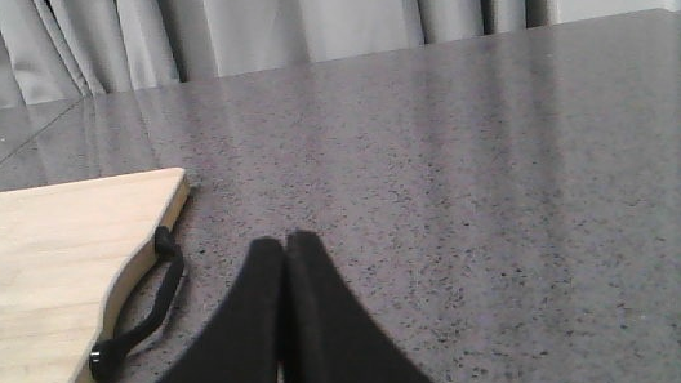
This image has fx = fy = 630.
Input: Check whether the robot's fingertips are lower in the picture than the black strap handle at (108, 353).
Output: no
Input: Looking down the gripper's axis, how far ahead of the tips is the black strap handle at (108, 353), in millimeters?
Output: 117 mm
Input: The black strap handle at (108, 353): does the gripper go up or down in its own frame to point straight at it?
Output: down
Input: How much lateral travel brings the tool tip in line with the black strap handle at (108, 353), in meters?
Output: left 0.075 m
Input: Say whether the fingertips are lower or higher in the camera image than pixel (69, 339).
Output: higher
